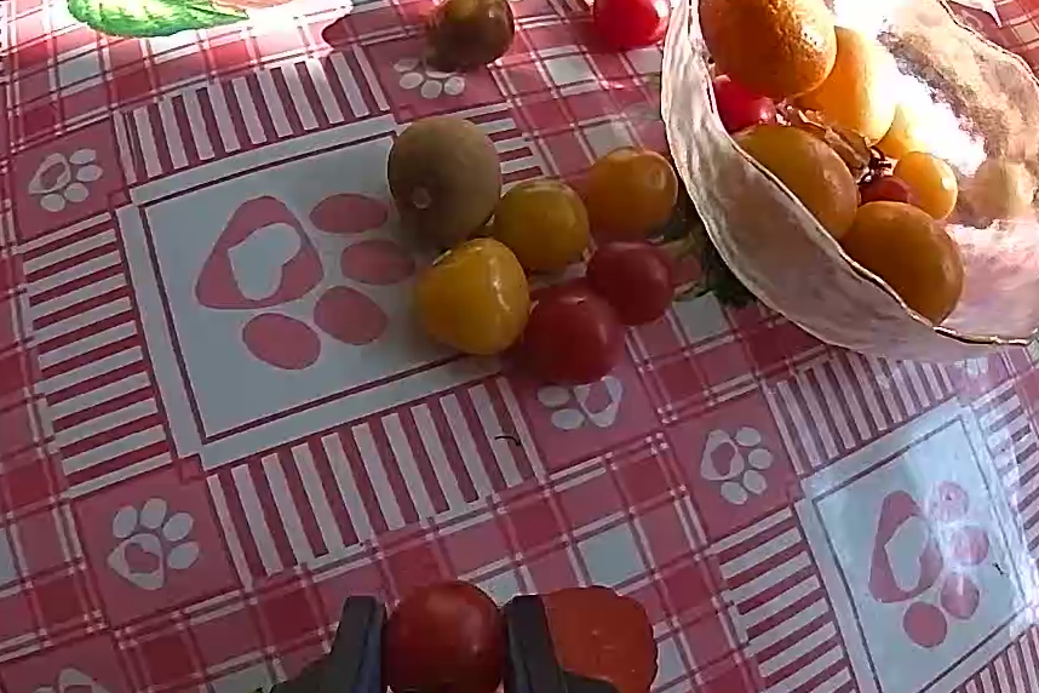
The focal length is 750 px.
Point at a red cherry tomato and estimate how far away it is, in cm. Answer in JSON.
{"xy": [630, 6], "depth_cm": 18.4}
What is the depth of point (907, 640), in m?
0.17
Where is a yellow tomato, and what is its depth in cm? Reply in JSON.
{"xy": [469, 302], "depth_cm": 15.0}
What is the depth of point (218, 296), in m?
0.16
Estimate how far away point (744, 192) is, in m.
0.14
